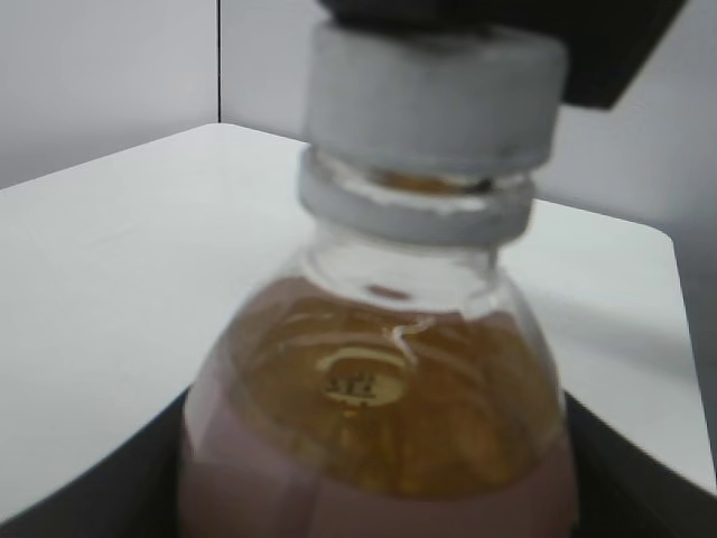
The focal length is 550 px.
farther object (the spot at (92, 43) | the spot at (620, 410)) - the spot at (92, 43)
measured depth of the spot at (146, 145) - 25.2 inches
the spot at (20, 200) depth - 19.1 inches
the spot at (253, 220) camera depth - 19.7 inches
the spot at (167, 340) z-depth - 13.4 inches
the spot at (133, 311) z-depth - 14.3 inches
